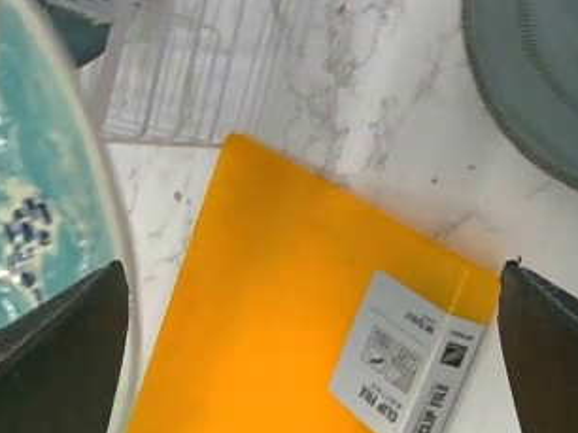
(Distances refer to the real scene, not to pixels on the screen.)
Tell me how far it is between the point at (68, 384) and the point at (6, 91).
124 millimeters

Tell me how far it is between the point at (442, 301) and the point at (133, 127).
356 millimeters

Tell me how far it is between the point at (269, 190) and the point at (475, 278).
174 millimeters

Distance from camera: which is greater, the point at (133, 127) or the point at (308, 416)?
the point at (133, 127)

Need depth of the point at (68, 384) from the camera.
117 millimeters

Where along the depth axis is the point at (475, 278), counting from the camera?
336 millimeters

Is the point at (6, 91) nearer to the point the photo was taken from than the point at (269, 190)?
yes

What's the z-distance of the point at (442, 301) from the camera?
342 millimeters

